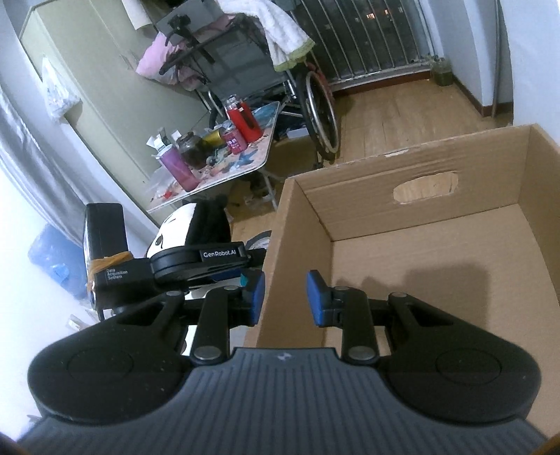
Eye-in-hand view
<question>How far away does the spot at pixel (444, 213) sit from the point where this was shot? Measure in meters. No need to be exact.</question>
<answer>0.28 meters</answer>
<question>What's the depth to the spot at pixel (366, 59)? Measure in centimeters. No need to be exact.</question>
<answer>181 centimeters</answer>
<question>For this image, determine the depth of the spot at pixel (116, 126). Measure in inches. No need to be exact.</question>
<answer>41 inches</answer>
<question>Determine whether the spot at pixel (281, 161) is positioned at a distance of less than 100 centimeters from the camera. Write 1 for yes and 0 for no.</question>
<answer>0</answer>
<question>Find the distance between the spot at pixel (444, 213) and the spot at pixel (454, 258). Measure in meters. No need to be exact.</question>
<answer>0.06 meters</answer>
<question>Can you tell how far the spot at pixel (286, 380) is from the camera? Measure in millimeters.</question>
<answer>49 millimeters</answer>
